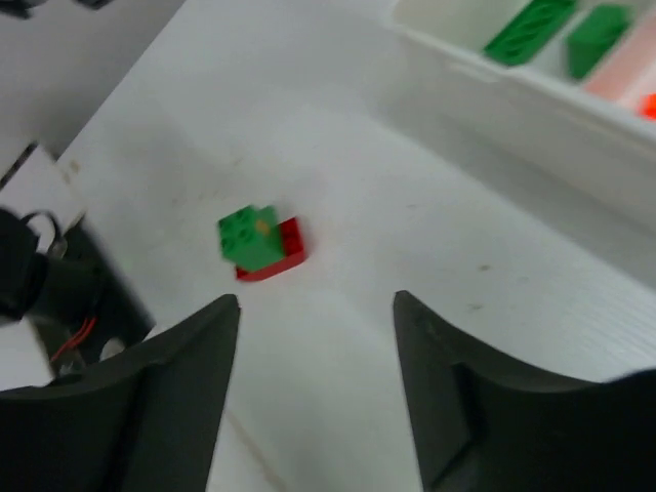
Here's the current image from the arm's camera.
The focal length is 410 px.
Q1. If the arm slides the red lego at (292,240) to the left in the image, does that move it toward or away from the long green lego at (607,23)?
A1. Away from

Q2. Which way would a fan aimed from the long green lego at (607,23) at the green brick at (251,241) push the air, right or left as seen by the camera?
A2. Left

